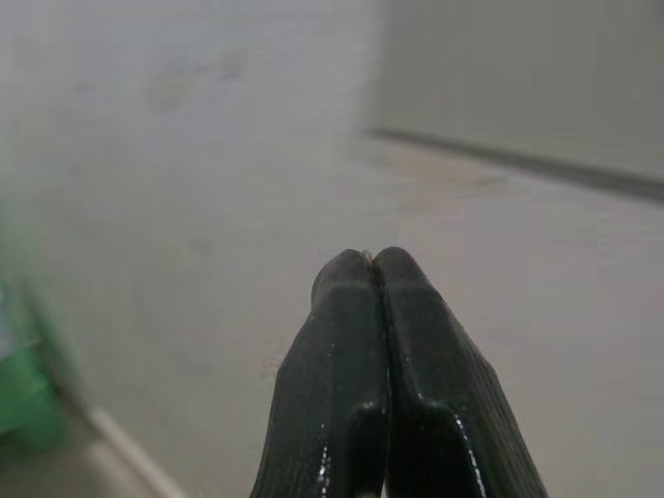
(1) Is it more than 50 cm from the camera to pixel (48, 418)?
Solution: Yes.
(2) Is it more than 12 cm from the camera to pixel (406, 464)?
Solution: No.
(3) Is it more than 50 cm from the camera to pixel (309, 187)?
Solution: No.
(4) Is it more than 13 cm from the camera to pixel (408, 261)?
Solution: No.
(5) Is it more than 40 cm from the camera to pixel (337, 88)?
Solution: No.
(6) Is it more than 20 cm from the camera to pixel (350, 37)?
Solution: Yes.
